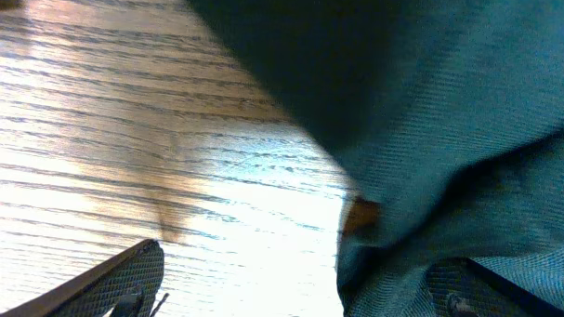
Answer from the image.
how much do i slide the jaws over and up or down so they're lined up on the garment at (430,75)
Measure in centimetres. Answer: 3.3 cm right and 5.6 cm up.
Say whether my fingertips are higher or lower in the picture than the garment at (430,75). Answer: Lower.
